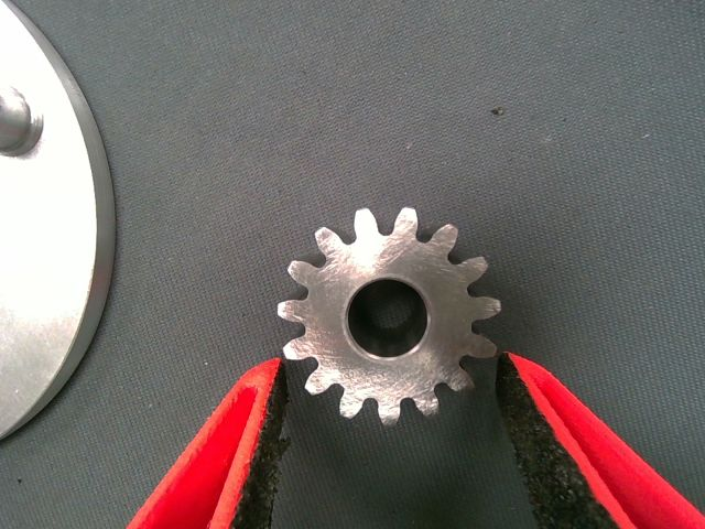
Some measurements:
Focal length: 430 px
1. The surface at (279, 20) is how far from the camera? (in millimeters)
98 millimeters
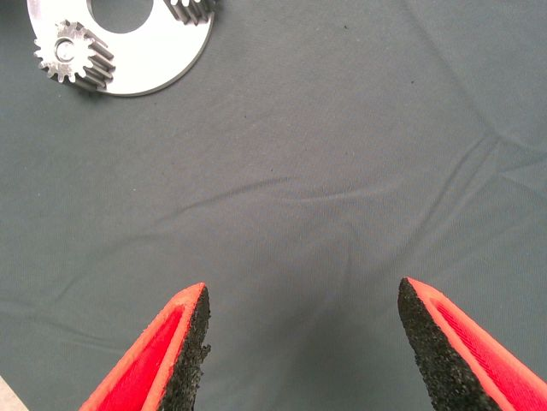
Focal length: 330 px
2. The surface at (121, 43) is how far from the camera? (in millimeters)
240 millimeters
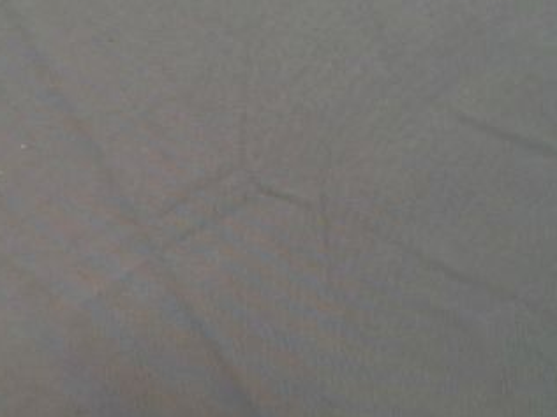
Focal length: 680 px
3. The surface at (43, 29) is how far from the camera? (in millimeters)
300 millimeters
